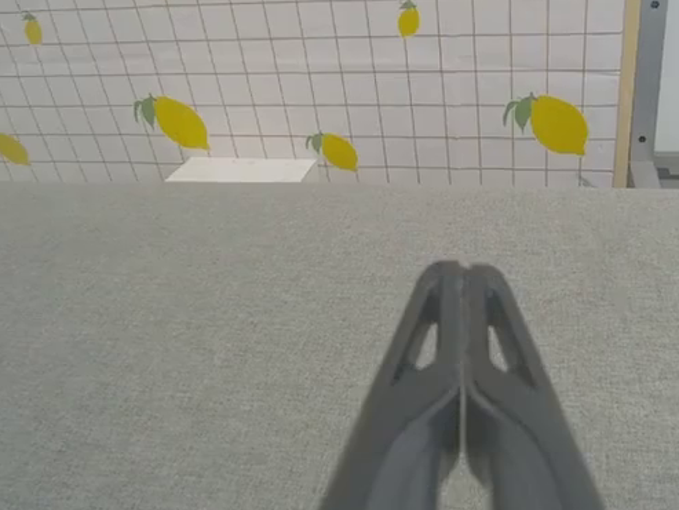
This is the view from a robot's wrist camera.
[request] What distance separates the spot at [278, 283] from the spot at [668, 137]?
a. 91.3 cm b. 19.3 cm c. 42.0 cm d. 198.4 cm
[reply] a
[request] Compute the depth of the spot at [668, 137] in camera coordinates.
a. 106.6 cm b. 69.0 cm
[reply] a
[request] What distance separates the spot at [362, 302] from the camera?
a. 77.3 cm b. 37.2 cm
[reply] b
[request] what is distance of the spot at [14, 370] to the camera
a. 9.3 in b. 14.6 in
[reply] b
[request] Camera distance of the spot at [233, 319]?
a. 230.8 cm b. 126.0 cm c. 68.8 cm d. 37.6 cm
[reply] d
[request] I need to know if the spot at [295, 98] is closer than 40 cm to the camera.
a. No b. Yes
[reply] a
